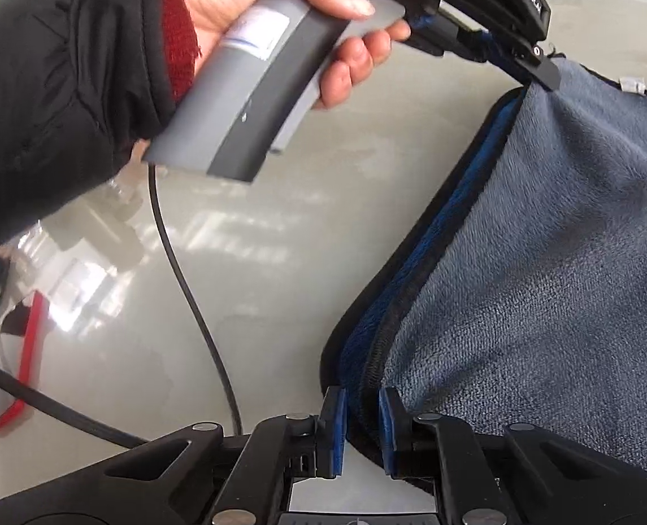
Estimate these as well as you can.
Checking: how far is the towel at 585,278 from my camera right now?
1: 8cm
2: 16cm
2
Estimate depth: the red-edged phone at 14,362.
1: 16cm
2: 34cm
2
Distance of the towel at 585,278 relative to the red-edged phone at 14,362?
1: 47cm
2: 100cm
1
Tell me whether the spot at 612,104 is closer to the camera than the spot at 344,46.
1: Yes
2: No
2
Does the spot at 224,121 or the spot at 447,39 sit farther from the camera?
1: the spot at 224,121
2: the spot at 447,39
2
